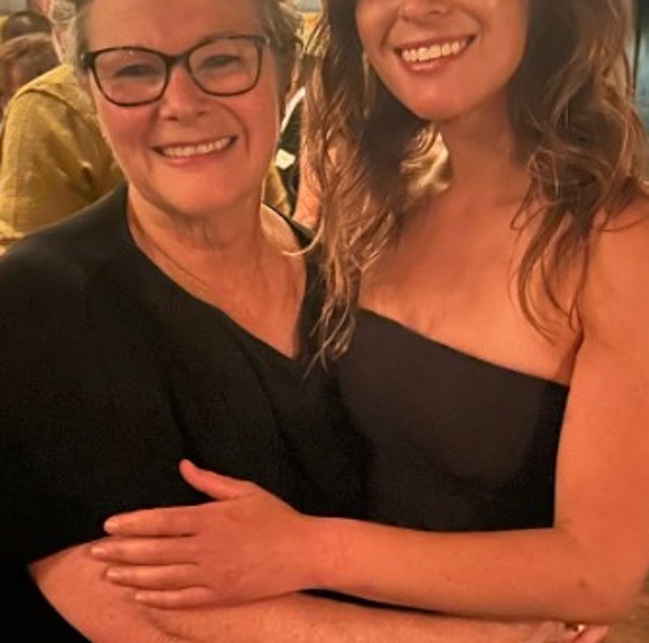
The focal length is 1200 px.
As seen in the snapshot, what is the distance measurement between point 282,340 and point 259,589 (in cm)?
23

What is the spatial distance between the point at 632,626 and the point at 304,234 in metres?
2.37

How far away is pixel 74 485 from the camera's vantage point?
0.95 meters

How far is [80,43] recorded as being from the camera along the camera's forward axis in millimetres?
996

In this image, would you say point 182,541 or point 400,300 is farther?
point 400,300

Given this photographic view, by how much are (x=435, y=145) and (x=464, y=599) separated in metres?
0.47

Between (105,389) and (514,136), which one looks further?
(514,136)

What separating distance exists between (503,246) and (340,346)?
18 centimetres

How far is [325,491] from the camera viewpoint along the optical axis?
108 cm

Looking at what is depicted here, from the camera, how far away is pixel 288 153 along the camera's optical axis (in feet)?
5.01

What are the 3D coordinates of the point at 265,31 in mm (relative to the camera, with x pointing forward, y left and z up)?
(1023, 49, 244)

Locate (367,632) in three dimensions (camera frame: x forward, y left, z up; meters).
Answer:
(1.00, -0.04, -0.26)

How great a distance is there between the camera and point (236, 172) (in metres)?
1.01

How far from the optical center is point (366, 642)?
3.29ft

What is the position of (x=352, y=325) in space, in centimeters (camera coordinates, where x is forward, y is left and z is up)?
(110, -3, 0)

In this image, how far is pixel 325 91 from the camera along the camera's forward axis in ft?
3.93

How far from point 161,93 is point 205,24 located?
0.07 m

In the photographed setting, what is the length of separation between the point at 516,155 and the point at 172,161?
33cm

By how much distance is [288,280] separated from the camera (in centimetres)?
112

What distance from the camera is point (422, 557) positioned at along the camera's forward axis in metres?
0.99
